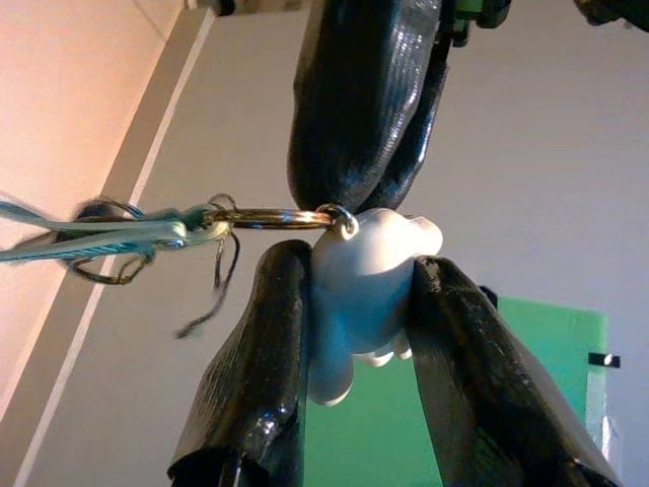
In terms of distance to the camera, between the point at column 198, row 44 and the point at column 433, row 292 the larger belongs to the point at column 198, row 44.
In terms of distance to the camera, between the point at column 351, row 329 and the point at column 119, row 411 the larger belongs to the point at column 119, row 411.
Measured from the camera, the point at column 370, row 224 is 8.7 cm away.
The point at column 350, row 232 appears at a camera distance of 8.6 cm.
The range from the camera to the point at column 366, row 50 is 9.0 cm.
